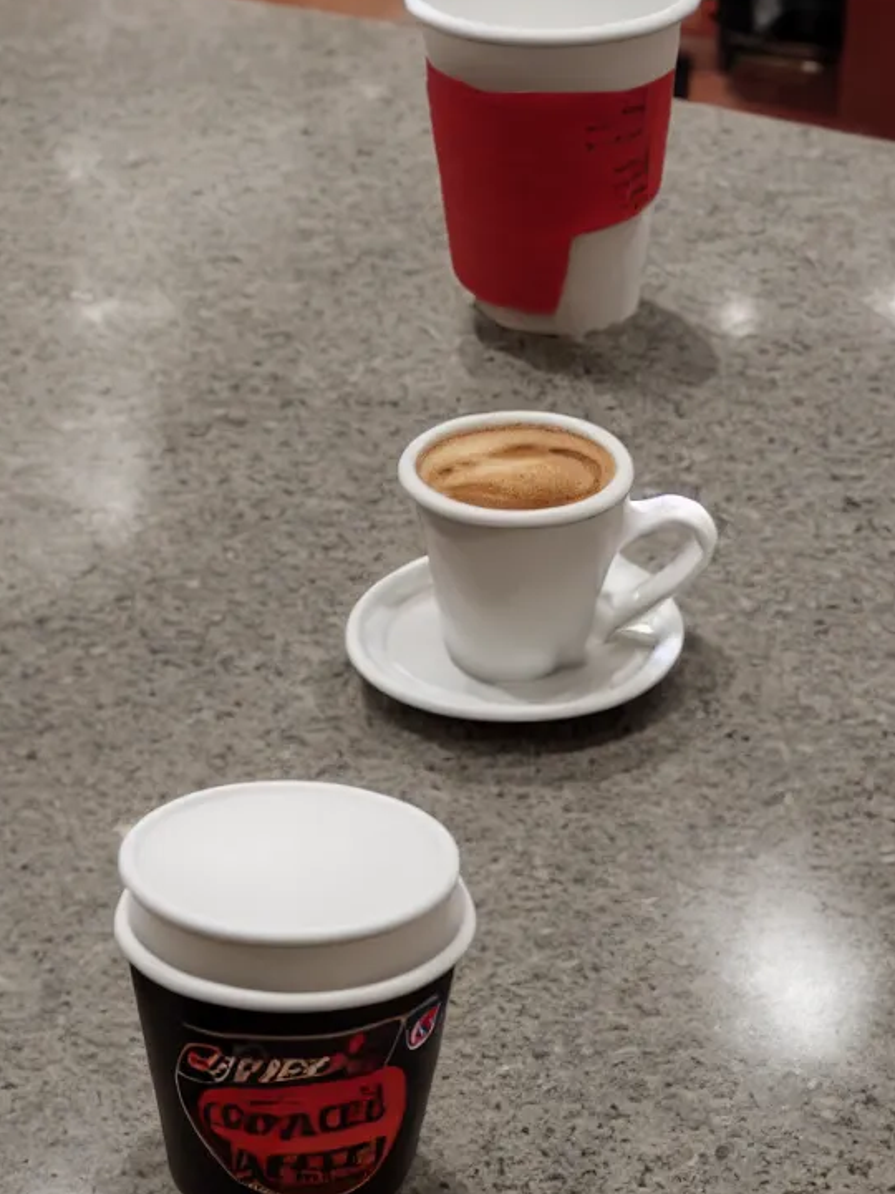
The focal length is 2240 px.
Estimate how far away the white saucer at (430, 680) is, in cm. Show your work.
Edges: (346, 622), (666, 678)
True size ≈ 15.6 cm
Size in pixels = sqrt((666 - 346)^2 + (678 - 622)^2) = 325 px
Distance from the camera = focal length * true size / size in pixels = 2240 * 15.6 / 325 = 107.5 cm
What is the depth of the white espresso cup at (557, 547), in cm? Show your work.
Edges: (425, 543), (717, 543)
True size ≈ 13.4 cm
Size in pixels = 717 - 425 = 292 px
Distance from the camera = focal length * true size / size in pixels = 2240 * 13.4 / 292 = 102.8 cm
